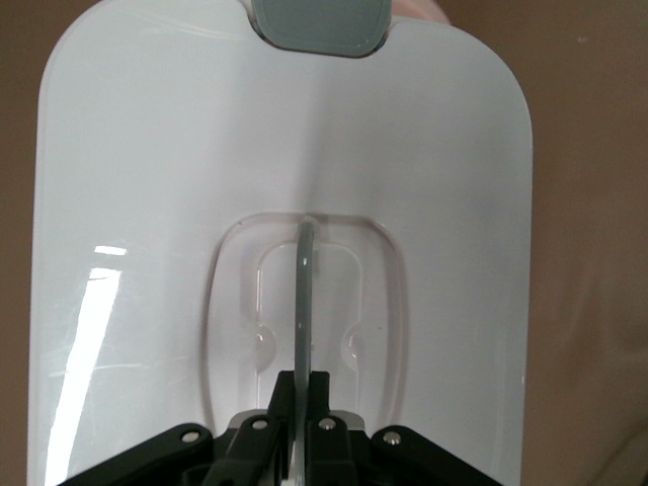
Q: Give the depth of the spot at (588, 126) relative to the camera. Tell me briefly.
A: About 44.5cm from the camera.
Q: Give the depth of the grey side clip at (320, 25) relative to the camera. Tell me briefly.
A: About 19.7cm from the camera.
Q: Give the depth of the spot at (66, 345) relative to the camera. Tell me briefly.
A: About 18.0cm from the camera.
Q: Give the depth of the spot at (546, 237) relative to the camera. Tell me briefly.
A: About 45.6cm from the camera.
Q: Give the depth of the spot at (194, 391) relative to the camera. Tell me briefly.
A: About 20.0cm from the camera.
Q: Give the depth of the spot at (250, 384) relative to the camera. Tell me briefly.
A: About 20.3cm from the camera.
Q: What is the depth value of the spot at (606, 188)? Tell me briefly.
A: About 46.0cm from the camera.
